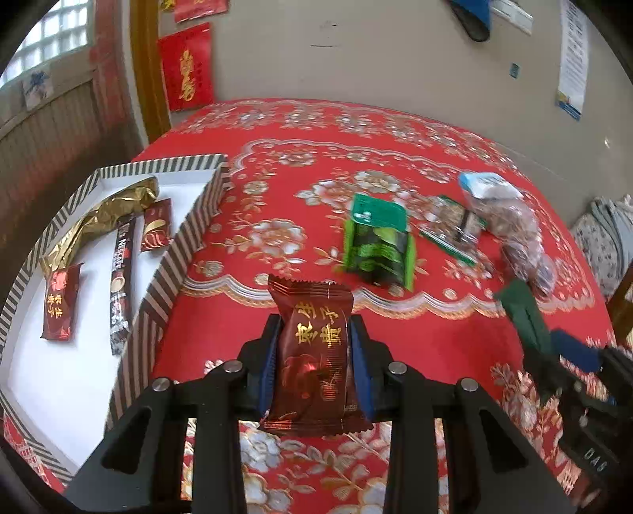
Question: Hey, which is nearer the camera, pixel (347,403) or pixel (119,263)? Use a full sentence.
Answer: Of the two, pixel (347,403) and pixel (119,263), the one nearest the camera is pixel (347,403).

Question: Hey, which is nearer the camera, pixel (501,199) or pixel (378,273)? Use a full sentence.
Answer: Of the two, pixel (501,199) and pixel (378,273), the one nearest the camera is pixel (378,273).

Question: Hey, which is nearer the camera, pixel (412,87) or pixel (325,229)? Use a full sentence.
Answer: Of the two, pixel (412,87) and pixel (325,229), the one nearest the camera is pixel (325,229).

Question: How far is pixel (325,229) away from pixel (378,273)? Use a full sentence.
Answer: The segment joining pixel (325,229) and pixel (378,273) has a length of 6.9 cm.

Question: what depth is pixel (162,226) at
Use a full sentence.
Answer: Relative to the camera, pixel (162,226) sits at a depth of 19.0 cm.

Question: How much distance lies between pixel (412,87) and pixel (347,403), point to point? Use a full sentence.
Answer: The 3D distance between pixel (412,87) and pixel (347,403) comes to 68.9 cm.

